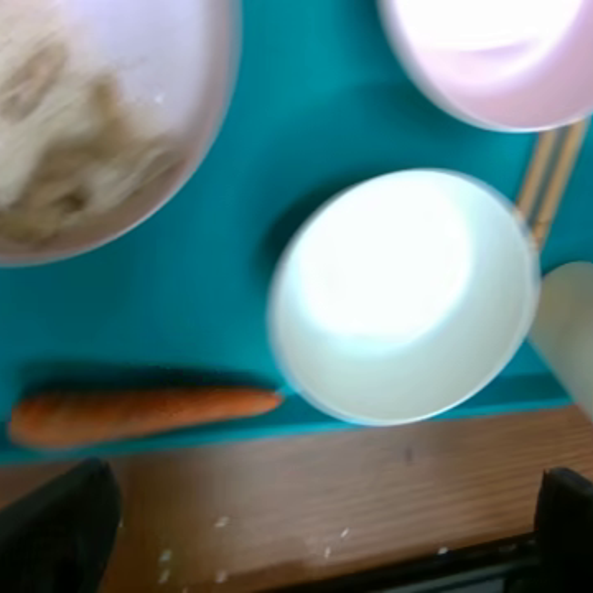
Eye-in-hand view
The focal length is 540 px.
Before I go further, how long is the carrot?
1) 235mm
2) 115mm
2) 115mm
Set the gripper width for the carrot: how wide is it? Answer in millimetres.
21mm.
Please give distance of the carrot located at (x=61, y=419) from the smaller white bowl located at (x=406, y=289).
1) 333mm
2) 94mm
3) 176mm
4) 50mm
3) 176mm
